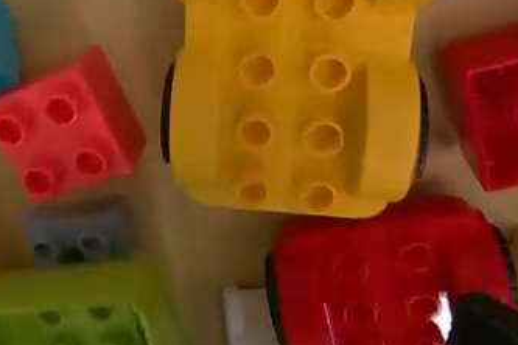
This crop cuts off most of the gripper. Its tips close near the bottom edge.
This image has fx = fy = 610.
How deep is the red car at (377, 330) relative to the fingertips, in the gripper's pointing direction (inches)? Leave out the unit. 2.0
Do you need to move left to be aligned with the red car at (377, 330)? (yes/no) no
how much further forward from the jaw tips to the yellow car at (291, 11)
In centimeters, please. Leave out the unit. 6.1
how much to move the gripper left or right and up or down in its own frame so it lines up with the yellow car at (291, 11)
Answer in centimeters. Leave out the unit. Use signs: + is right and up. 2.6, 3.3
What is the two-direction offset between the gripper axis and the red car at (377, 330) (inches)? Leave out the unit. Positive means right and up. 2.2, -2.0
